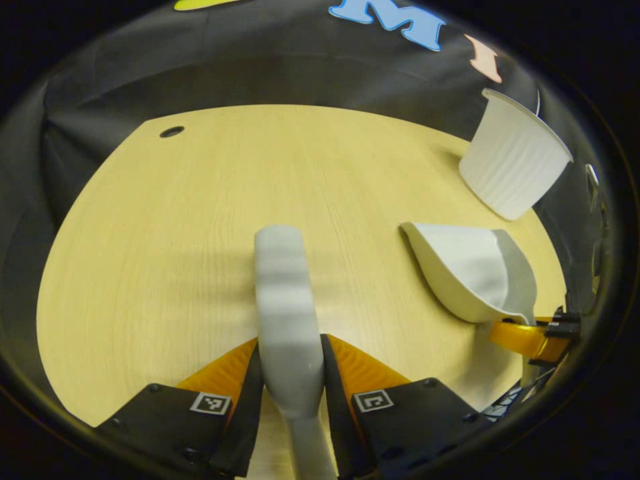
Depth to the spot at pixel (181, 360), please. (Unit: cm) 12.6 cm
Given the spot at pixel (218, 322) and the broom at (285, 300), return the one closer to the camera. The broom at (285, 300)
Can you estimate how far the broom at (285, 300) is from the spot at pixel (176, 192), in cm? 22.4 cm
